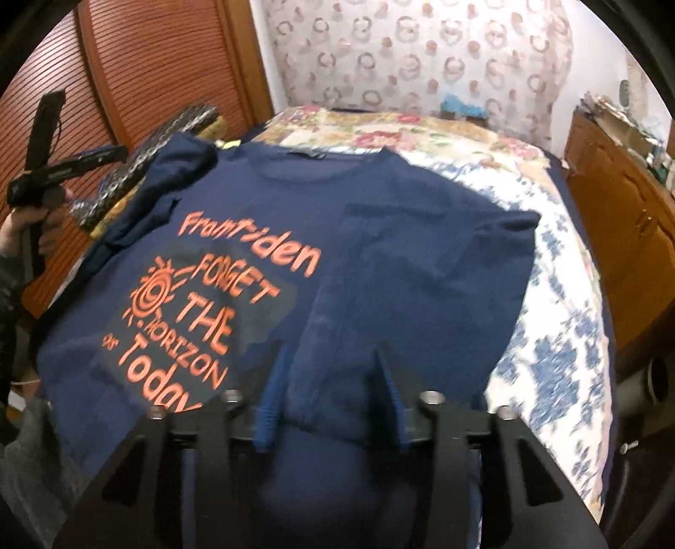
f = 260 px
Please report the distance between the lens and the surface at (409, 276). In centimeters, please. Tell me briefly.
Answer: Maybe 17.8 cm.
What's the spatial distance between the surface at (174, 397) and the T-shirt at (401, 262)? In centimeters, please. Tell me briefly.
Answer: I'd say 18.8 cm.
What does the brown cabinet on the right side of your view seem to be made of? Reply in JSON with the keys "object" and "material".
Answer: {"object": "cabinet", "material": "wood"}
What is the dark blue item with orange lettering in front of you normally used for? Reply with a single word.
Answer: Wearing
I'm trying to figure out how much farther back the T-shirt at (401, 262) is than the surface at (347, 493). Any idea? In centimeters, please. Tell me briefly.
Answer: Approximately 8.8 cm.
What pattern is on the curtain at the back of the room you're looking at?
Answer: The pale curtain has a repeating pattern of rings and small blobs.
what is the distance from camera to the surface at (410, 82) minus the distance to the surface at (157, 369)
In centimeters, please. Tell me briefly.
Answer: Around 123.4 cm, I think.
